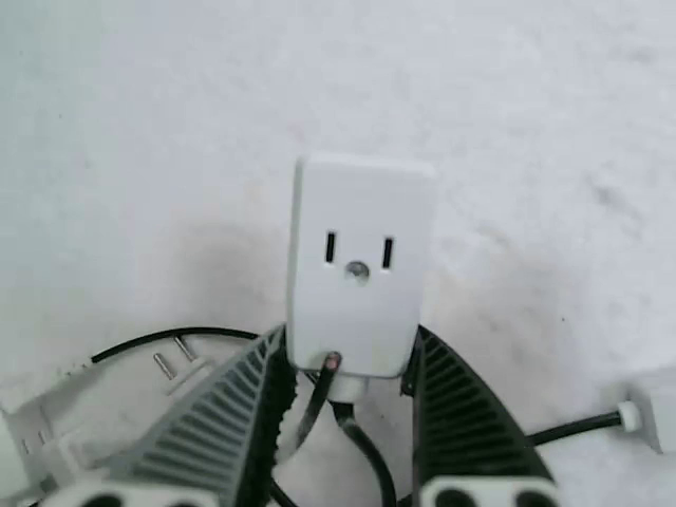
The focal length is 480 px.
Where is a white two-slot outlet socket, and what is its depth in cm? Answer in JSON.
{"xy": [362, 217], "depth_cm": 10.2}
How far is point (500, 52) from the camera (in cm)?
20.0
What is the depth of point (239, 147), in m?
0.214
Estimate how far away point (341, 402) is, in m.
0.119
